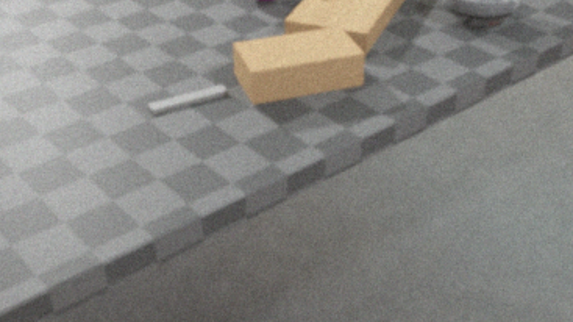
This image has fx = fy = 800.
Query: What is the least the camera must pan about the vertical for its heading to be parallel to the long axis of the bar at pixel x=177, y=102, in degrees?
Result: approximately 62°
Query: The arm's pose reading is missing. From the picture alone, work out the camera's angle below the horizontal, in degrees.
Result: approximately 34°
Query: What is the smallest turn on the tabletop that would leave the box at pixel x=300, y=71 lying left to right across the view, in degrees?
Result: approximately 19°
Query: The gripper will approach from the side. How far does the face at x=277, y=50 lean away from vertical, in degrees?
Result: approximately 90°
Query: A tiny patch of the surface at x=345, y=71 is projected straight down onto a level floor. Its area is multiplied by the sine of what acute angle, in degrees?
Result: approximately 0°
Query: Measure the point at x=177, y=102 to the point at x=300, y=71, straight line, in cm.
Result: approximately 12.5cm
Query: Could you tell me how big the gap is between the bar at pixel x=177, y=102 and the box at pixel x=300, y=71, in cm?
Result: approximately 1.8cm
